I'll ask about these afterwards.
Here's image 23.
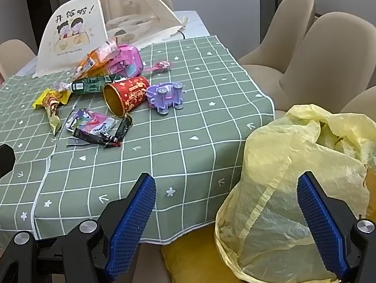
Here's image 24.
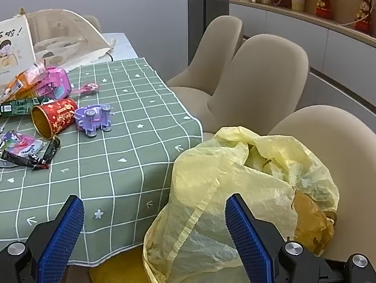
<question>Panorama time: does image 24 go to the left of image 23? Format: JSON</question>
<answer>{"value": "no"}</answer>
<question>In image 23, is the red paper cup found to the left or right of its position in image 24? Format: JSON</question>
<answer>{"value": "right"}</answer>
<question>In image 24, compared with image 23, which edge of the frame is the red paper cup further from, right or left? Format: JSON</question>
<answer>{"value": "right"}</answer>
